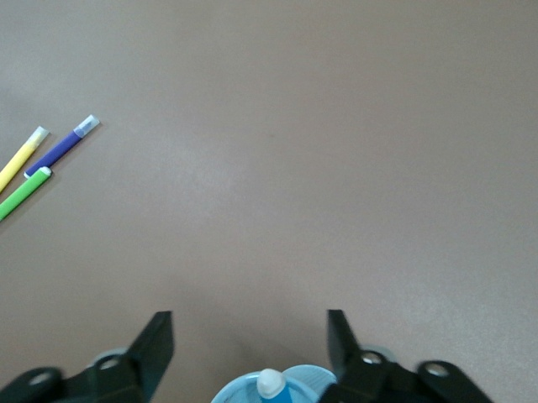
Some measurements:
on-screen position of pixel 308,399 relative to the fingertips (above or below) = below
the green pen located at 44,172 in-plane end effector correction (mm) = 306 to the left and 68 up
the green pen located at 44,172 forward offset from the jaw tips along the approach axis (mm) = 303
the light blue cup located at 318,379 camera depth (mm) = 246
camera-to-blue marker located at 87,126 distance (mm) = 468
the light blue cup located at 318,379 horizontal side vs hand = right
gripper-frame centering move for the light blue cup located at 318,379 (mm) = 47 to the right and 84 down
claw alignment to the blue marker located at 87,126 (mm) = 252 to the left and 135 up
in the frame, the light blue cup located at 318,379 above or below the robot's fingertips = below
